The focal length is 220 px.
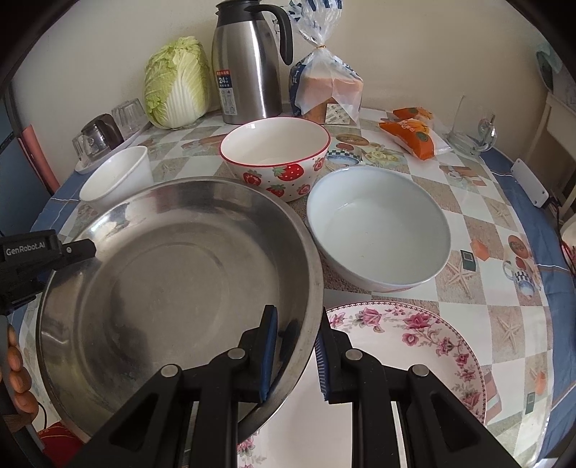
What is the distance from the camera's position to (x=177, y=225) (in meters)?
0.186

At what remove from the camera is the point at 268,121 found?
0.780ft

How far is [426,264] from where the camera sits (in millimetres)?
144

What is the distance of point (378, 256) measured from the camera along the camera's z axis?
7.07 inches

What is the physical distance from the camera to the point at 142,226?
18.3cm

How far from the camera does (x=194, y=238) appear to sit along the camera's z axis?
0.179 metres

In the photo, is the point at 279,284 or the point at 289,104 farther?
the point at 289,104

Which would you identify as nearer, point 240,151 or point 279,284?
point 279,284

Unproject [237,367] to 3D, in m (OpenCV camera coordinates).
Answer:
(-0.019, 0.040, 0.069)

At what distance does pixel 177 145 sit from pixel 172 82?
0.136m

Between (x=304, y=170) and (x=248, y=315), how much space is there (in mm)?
134

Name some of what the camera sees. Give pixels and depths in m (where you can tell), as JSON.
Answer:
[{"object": "bread bag", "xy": [325, 83], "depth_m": 0.267}, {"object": "floral plate", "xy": [406, 345], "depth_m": 0.140}, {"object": "glass jug", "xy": [472, 126]}, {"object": "pale blue bowl", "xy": [378, 226], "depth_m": 0.187}, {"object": "large steel basin", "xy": [172, 288], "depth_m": 0.154}, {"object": "white square bowl", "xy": [117, 178]}]

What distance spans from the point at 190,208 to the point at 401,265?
0.195 m

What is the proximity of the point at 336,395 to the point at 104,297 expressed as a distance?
7.93 inches

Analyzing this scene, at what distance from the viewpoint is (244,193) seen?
171 mm

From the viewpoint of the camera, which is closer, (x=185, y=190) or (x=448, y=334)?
(x=448, y=334)

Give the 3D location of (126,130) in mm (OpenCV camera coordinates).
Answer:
(-461, -344, 412)

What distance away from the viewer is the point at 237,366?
0.069m
